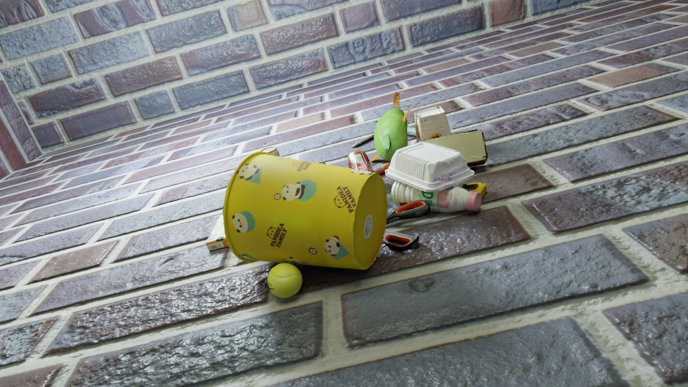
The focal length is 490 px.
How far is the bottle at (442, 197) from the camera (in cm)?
108.2
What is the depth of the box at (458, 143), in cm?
122.8
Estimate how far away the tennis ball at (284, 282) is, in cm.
92.3
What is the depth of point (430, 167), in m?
1.07
